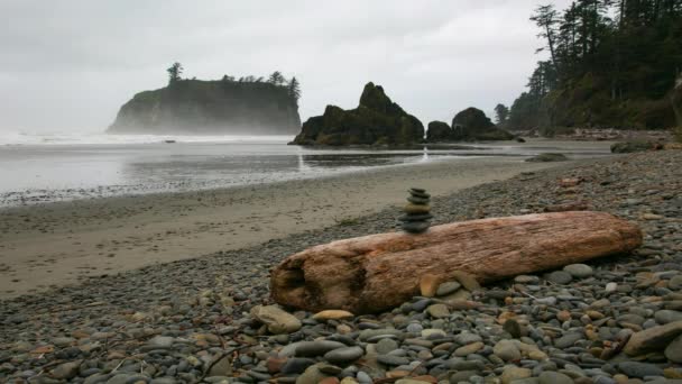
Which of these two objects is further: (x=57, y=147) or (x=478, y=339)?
(x=57, y=147)

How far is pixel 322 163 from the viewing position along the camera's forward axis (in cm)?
3048

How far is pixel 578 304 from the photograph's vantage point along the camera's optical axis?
3564 mm

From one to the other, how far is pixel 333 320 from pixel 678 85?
52436 mm

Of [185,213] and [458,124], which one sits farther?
[458,124]

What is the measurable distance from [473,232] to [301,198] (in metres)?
10.5

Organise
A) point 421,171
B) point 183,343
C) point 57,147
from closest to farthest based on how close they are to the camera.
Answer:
point 183,343, point 421,171, point 57,147

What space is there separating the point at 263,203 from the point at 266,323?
10.1 meters

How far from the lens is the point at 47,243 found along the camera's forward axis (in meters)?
9.36

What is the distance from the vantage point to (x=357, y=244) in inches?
179

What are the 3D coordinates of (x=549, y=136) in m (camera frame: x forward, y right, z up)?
(57.97, 26.30, 7.02)

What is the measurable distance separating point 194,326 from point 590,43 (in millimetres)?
70775

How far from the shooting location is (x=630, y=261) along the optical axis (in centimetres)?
449

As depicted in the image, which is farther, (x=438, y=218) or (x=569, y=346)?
(x=438, y=218)

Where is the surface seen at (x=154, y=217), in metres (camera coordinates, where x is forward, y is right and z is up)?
(11.96, -4.87, -0.66)

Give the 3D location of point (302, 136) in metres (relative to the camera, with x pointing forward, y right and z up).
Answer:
(73.56, -6.21, 8.91)

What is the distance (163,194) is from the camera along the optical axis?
1570 centimetres

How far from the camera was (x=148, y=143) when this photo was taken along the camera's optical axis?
79.7 metres

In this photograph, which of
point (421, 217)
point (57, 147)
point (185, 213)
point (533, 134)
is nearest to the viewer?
point (421, 217)

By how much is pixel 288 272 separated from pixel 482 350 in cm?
220

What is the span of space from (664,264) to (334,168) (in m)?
21.8

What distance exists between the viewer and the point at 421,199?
15.7 feet

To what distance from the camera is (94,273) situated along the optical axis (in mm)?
7320
